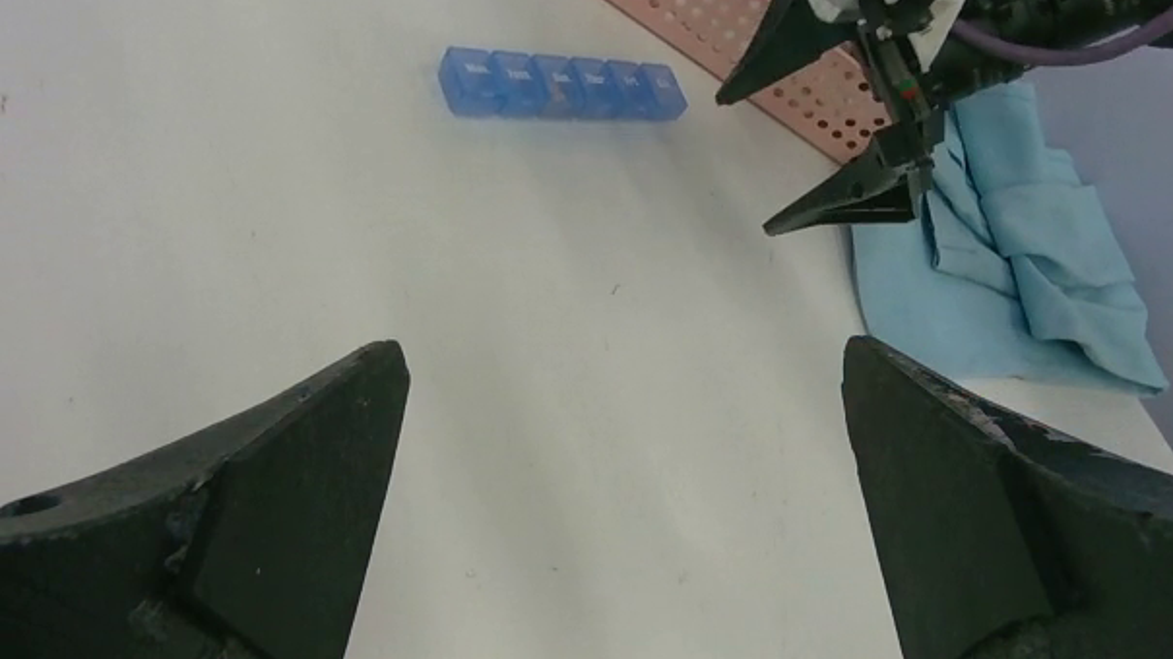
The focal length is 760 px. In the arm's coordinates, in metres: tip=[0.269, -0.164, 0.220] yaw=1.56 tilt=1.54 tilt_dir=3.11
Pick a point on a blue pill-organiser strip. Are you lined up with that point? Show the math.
Blue pill-organiser strip: pixel (510, 84)
Going straight down, the gripper lands at: (372, 590)
Gap right in the picture ≈ 0.019 m
Gap up in the picture ≈ 0.277 m
Picture right, in the arm's axes = (cos(yaw), sin(yaw)) = (cos(1.56), sin(1.56)) = (0.011, 1.000)
Picture up, in the arm's axes = (-sin(yaw), cos(yaw)) = (-1.000, 0.011)
Move = gap right * picture right + gap up * picture up = 0.019 * (0.011, 1.000) + 0.277 * (-1.000, 0.011) = (-0.277, 0.022) m
Target = tip + move = (0.269, -0.164) + (-0.277, 0.022) = (-0.008, -0.142) m
Length of the move = sqrt((-0.277)^2 + 0.022^2) = 0.278 m
Lined up (within 0.02 m)? 0.278 >= 0.02, so no
